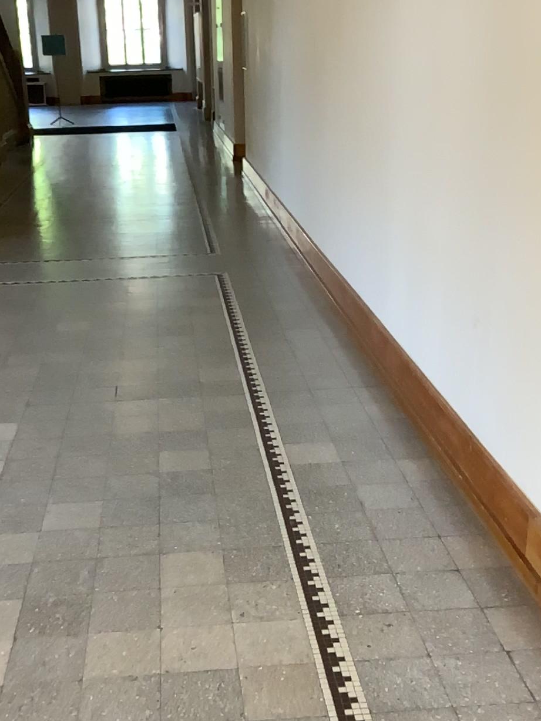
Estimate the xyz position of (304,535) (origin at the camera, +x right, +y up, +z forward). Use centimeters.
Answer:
(11, -57, 308)

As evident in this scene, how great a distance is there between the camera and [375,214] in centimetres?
459

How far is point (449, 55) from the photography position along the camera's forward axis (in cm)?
337

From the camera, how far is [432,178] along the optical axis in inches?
145

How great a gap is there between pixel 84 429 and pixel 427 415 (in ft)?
4.66

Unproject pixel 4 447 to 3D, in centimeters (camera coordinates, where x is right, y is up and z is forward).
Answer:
(-108, -35, 377)

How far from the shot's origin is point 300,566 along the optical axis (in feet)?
9.50

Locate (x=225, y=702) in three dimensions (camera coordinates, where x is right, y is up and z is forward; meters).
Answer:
(-0.11, -0.84, 2.29)

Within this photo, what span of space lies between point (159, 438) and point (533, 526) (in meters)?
1.67

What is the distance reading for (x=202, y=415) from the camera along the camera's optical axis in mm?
4074

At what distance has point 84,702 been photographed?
2.28m

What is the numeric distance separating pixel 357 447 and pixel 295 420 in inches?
14.5

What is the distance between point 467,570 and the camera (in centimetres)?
287

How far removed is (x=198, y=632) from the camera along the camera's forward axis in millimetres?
2567

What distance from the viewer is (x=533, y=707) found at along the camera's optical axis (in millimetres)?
2279
